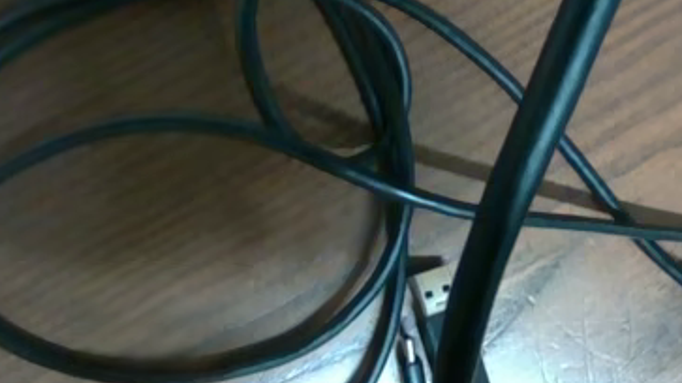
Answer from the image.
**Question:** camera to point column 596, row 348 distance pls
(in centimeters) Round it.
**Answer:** The camera is 18 cm from point column 596, row 348.

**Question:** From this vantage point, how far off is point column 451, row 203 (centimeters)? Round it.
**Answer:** Its depth is about 17 cm.

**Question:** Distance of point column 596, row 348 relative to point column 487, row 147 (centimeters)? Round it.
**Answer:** Straight line: 7 cm.

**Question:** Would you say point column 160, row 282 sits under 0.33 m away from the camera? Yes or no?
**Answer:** Yes.

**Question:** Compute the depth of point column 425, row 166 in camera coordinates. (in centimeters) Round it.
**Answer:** I'd say 18 cm.

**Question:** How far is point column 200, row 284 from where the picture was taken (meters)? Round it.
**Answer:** Estimated at 0.18 m.

